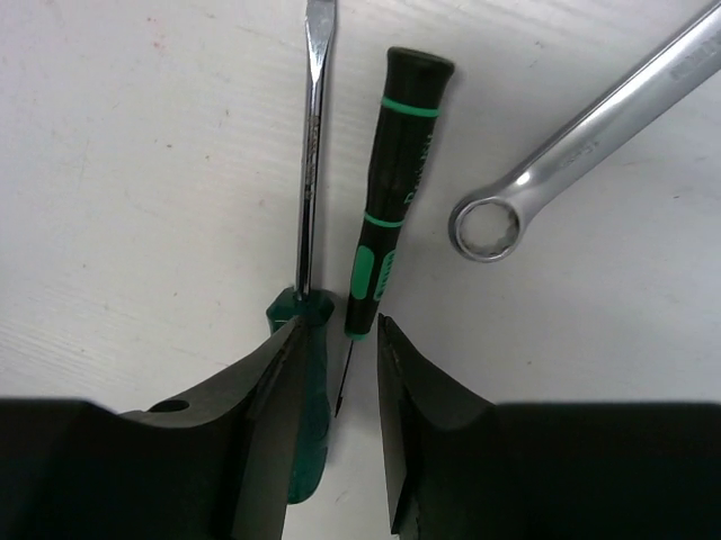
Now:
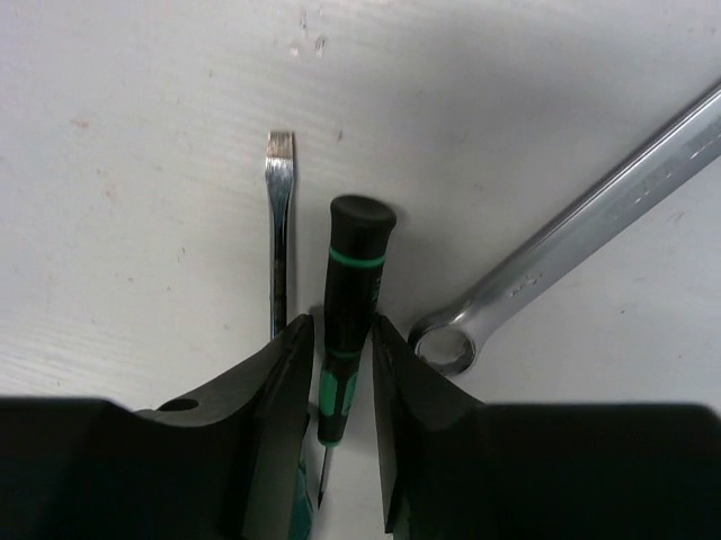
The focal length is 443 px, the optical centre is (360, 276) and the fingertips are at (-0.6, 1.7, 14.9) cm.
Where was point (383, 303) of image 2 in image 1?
[428, 175]
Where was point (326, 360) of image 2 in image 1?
[362, 233]
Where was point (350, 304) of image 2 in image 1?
[398, 162]
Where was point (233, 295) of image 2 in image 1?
[269, 163]
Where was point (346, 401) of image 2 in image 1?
[380, 284]
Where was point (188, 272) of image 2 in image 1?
[228, 138]
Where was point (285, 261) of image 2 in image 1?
[320, 120]
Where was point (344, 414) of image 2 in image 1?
[375, 300]
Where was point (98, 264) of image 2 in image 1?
[138, 128]
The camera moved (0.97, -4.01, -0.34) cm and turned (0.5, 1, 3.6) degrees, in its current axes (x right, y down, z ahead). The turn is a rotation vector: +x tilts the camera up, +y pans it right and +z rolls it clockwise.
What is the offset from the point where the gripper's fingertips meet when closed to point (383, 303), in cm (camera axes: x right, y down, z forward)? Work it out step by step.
In image 1: (428, 175)
Lens distortion: small
Corrected for the turn = (428, 175) rotated by (-0.5, -1, -3.6) degrees = (414, 175)
Parallax in y = 175 - 303 = -128 px
Pixels from centre = 175 - 276 = -101 px
Depth = (focal length × move down - pixels from centre × move ahead) / parallax = (443 × (-4.01) - (-101) × (-0.34)) / (-128) = (-1776.43 - 34.34) / (-128) = -1810.77 / (-128) = 14.1 cm
Right of the camera = (x - centre x) × depth / focal length = (383 - 360) × 14.1 / 443 = 0.7 cm
Down from the camera = (y - centre y) × depth / focal length = (303 - 276) × 14.1 / 443 = 0.9 cm
From the fingertips = (right, down, depth) - fingertips = (0.7, 0.9, 14.1) - (-0.6, 1.7, 14.9) = (1.3, -0.8, -0.8) cm
Between the fingers? maybe
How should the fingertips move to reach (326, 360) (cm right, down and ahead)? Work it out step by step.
In image 1: (362, 233)
Lens distortion: small
Corrected for the turn = (362, 233) rotated by (-0.5, -1, -3.6) degrees = (352, 237)
Parallax in y = 237 - 360 = -123 px
Pixels from centre = 237 - 276 = -39 px
Depth = (focal length × move down - pixels from centre × move ahead) / parallax = (443 × (-4.01) - (-39) × (-0.34)) / (-123) = (-1776.43 - 13.26) / (-123) = -1789.69 / (-123) = 14.6 cm
Right of the camera = (x - centre x) × depth / focal length = (326 - 360) × 14.6 / 443 = -1.1 cm
Down from the camera = (y - centre y) × depth / focal length = (360 - 276) × 14.6 / 443 = 2.8 cm
From the fingertips = (right, down, depth) - fingertips = (-1.1, 2.8, 14.6) - (-0.6, 1.7, 14.9) = (-0.5, 1.1, -0.3) cm
Between the fingers? yes
